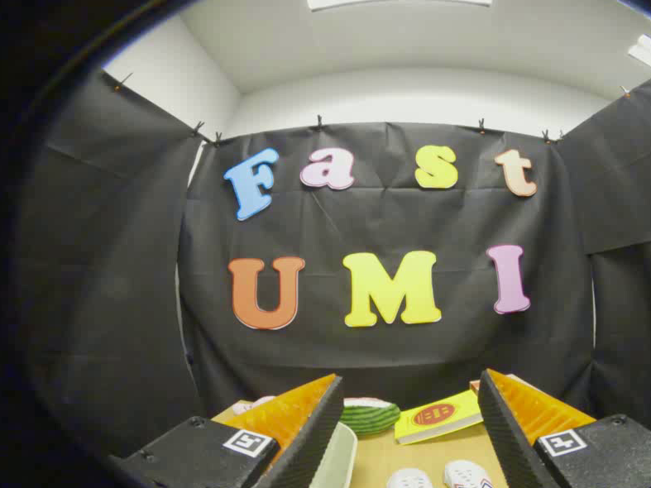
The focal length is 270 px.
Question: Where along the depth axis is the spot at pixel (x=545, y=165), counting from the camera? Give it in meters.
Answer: 0.890

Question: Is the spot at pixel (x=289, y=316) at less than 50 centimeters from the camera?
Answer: No

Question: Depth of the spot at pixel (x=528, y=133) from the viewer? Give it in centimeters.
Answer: 101.7

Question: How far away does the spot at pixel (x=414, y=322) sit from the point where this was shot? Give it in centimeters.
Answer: 88.7

